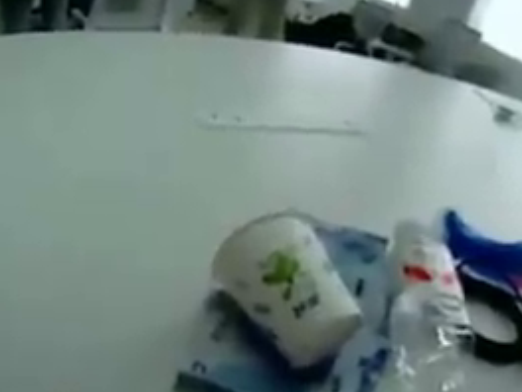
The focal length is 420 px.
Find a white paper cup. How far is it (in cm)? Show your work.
Location: (271, 268)
Edges: (240, 229), (343, 344)
Apparent size = sqrt((343 - 240)^2 + (344 - 229)^2) = 154 px
Actual size ≈ 9.3 cm
Depth = focal length * actual size / apparent size = 420 * 9.3 / 154 = 25.4 cm
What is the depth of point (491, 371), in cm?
32.2
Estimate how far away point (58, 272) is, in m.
0.27
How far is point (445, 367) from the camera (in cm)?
27.8
